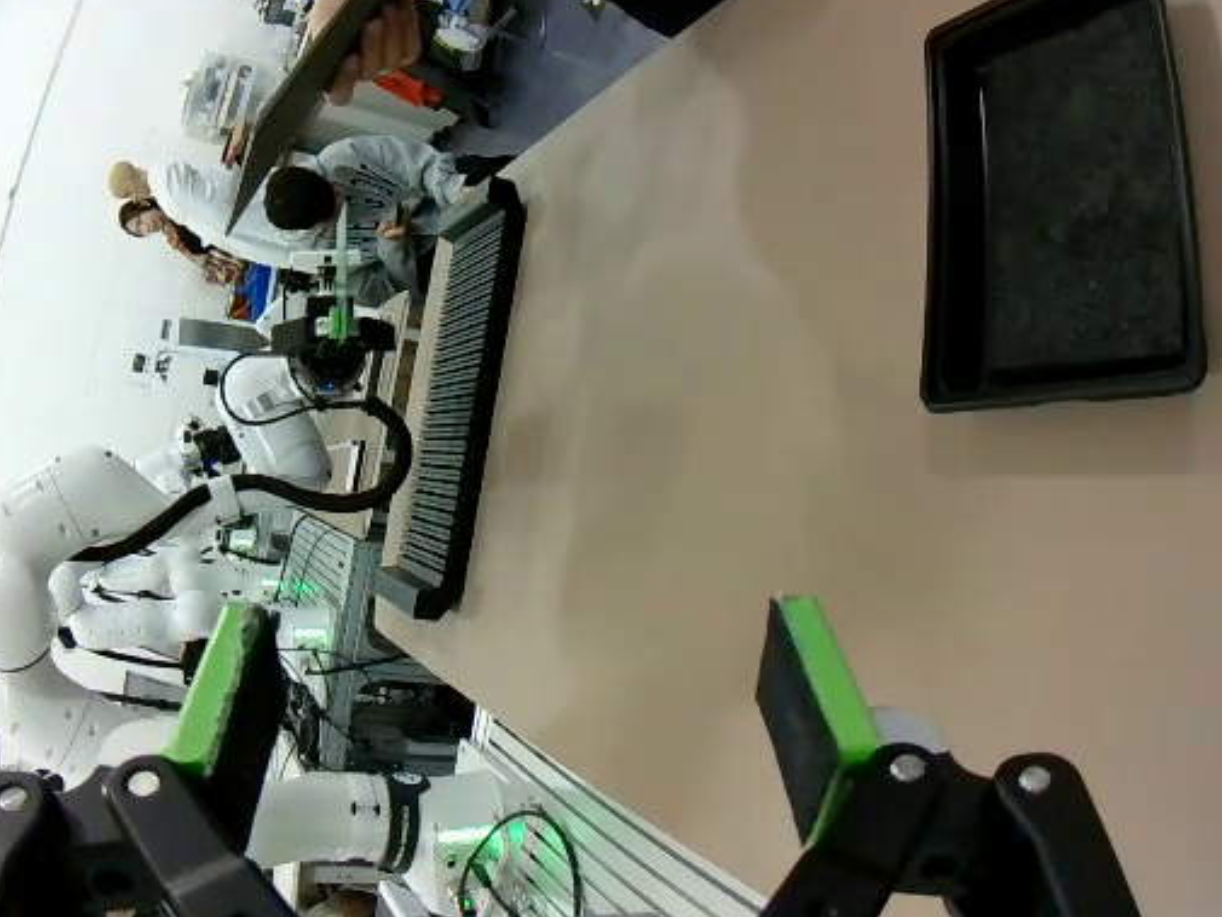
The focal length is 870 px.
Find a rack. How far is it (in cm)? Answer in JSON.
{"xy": [453, 395], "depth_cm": 97.3}
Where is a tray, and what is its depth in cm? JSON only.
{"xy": [1058, 177], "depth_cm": 30.9}
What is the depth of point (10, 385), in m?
4.781
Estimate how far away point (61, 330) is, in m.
4.942
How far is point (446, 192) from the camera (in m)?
2.551
